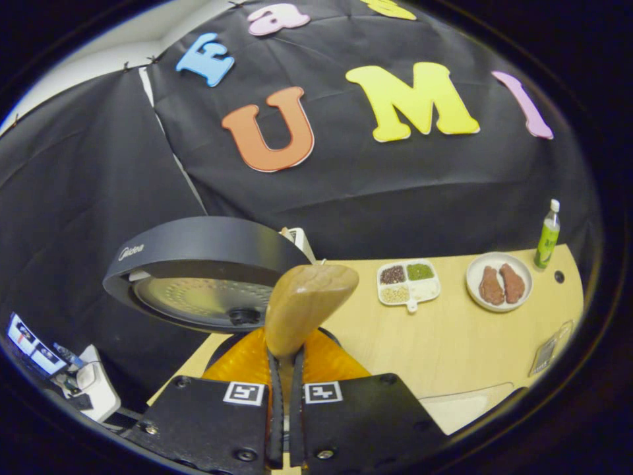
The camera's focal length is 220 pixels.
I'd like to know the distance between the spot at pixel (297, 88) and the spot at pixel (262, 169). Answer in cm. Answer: 35.9 cm
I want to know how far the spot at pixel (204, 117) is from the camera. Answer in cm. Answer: 65.0 cm
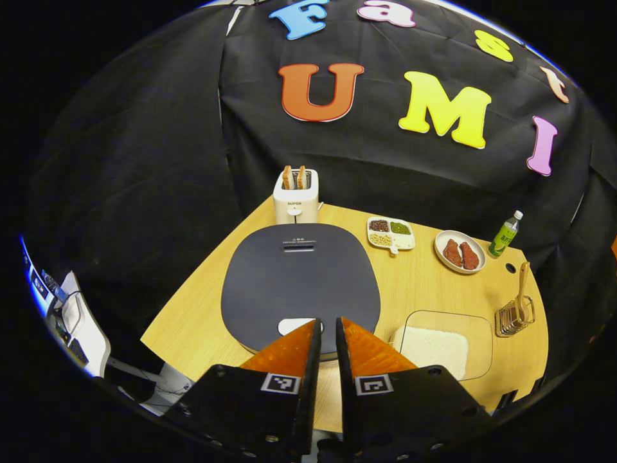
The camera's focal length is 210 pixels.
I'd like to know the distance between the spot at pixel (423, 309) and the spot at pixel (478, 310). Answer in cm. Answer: 16.1 cm
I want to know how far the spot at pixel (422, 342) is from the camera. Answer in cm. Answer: 29.5 cm
